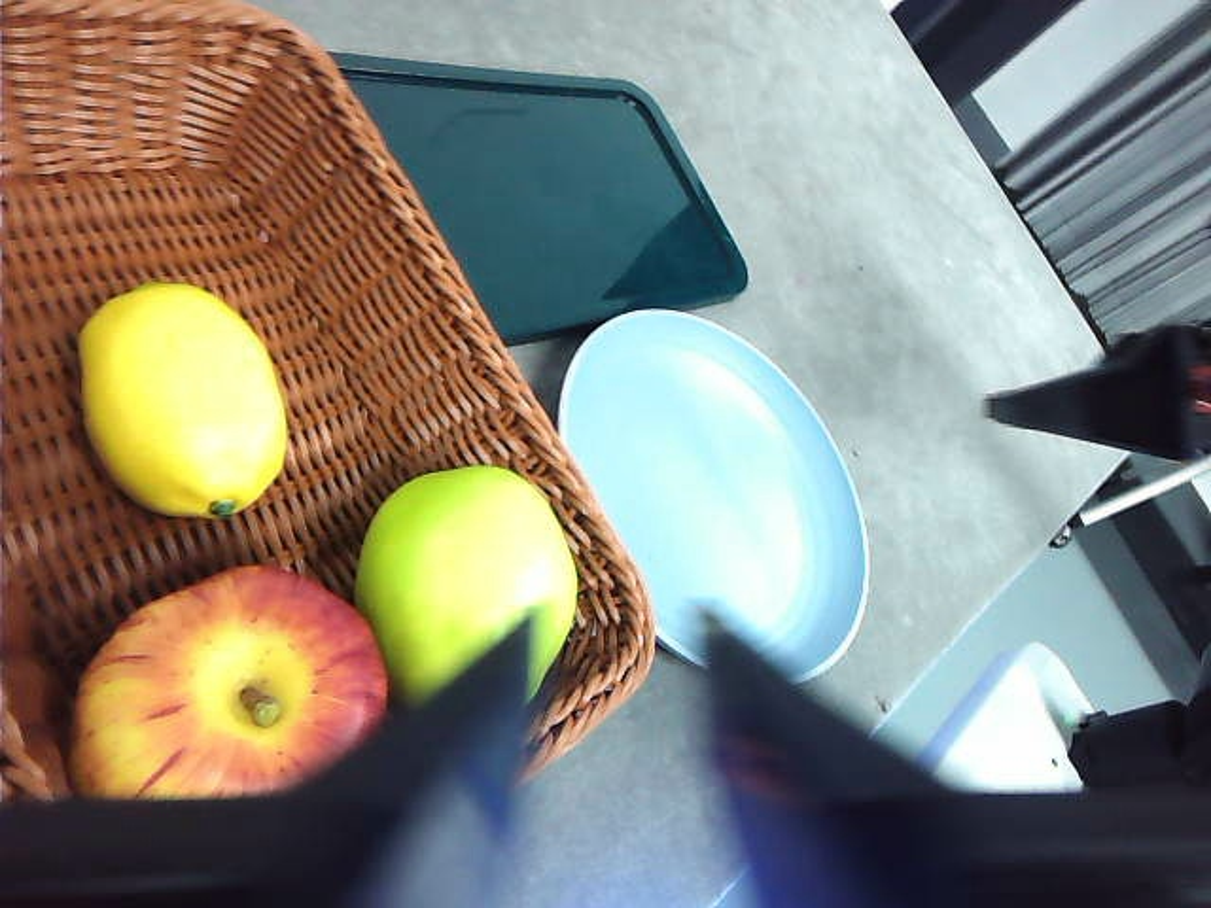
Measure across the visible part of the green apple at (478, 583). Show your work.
Real size: about 6.9 cm
Endpoints: (356, 586), (577, 582)
Size in the image = sqrt((577 - 356)^2 + (586 - 582)^2) = 221 px
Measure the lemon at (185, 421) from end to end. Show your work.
Real size: about 7.1 cm
Endpoints: (176, 284), (192, 515)
Size in the image = sqrt((192 - 176)^2 + (515 - 284)^2) = 232 px
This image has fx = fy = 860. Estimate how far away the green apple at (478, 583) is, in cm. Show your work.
Depth = focal length * real size / size in the image = 860 * 6.9 / 221 = 26.9 cm
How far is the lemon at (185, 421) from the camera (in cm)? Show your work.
Depth = focal length * real size / size in the image = 860 * 7.1 / 232 = 26.3 cm
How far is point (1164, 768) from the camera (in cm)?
49.3
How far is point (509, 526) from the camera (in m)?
0.266
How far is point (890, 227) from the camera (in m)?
0.726
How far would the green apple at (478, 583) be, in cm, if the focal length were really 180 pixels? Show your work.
Depth = focal length * real size / size in the image = 180 * 6.9 / 221 = 5.6 cm
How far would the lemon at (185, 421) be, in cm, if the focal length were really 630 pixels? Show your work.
Depth = focal length * real size / size in the image = 630 * 7.1 / 232 = 19.3 cm
